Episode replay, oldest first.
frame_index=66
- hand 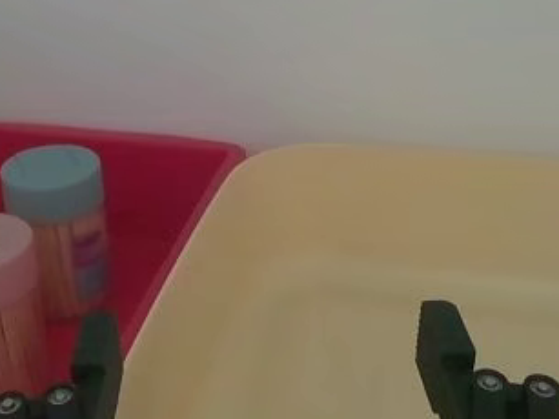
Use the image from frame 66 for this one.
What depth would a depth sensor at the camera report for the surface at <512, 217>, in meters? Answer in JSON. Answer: {"value_m": 0.385}
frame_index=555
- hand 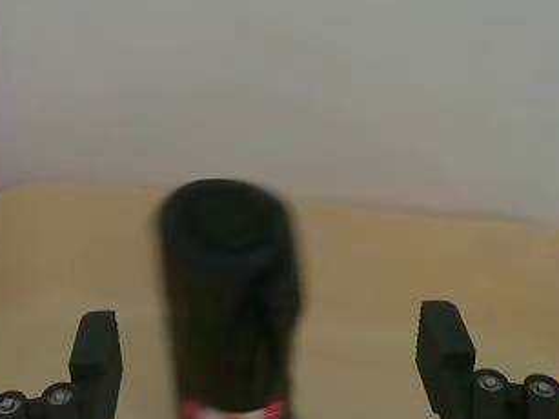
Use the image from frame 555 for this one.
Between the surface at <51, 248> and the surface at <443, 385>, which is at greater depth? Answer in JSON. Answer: {"value": "surface at <51, 248>"}
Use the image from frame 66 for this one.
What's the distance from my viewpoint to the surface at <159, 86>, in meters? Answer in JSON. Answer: {"value_m": 0.419}
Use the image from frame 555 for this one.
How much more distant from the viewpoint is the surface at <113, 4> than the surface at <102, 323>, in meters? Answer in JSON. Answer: {"value_m": 0.162}
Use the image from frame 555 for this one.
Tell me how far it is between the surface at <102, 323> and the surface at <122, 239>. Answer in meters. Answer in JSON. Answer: {"value_m": 0.217}
